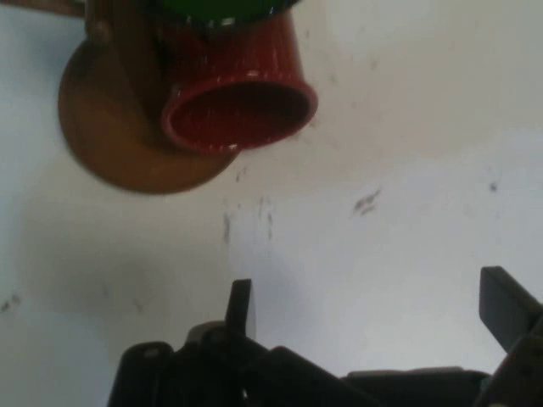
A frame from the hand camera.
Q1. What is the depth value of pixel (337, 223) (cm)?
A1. 39.2 cm

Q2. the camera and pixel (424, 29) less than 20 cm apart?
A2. nope

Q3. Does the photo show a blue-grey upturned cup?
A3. nope

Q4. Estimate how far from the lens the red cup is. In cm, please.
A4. 36.3 cm

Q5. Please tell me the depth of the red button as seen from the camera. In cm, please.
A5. no red button in this image

